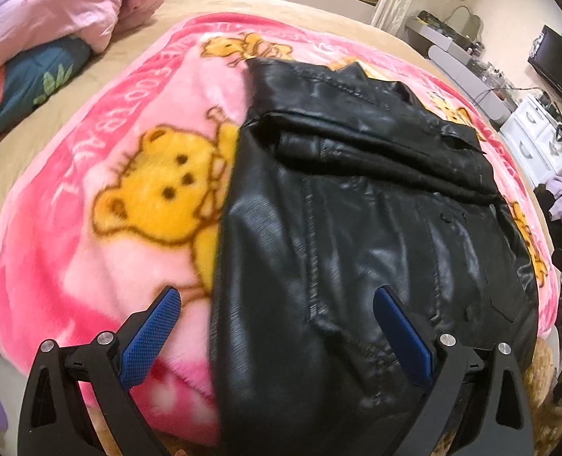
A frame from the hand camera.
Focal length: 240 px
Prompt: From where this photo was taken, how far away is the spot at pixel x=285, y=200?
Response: About 18.0cm from the camera.

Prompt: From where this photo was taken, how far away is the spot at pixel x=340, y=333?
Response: About 13.8cm from the camera.

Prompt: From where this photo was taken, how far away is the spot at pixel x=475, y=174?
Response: About 26.2cm from the camera.

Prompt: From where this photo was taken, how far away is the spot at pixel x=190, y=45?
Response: About 35.6cm from the camera.

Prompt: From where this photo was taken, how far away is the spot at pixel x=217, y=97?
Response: About 26.4cm from the camera.

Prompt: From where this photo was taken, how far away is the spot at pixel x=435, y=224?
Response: About 21.4cm from the camera.

